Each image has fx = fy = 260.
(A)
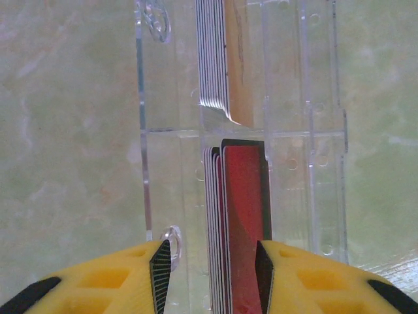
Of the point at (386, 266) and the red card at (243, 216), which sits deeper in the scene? the point at (386, 266)
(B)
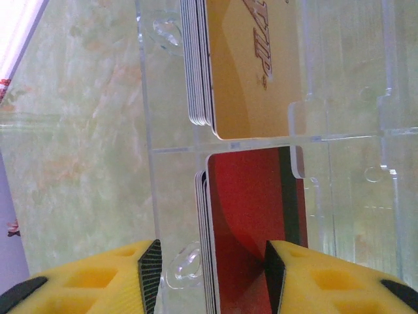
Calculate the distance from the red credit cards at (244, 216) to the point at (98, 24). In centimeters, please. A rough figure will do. 29 cm
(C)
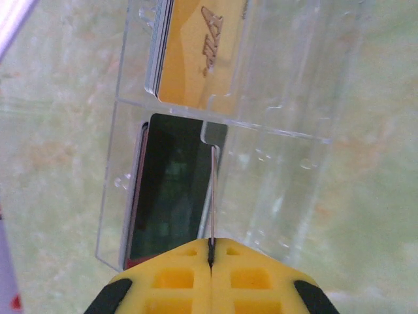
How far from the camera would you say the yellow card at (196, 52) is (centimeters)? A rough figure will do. 14 cm
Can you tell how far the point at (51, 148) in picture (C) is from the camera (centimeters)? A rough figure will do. 37 cm
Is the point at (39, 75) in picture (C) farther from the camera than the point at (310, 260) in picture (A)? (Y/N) Y
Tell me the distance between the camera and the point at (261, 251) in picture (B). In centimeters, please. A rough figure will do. 9 cm
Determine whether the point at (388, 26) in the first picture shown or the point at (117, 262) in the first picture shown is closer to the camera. the point at (117, 262) in the first picture shown
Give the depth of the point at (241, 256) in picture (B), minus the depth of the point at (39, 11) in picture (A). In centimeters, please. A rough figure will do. -12 cm
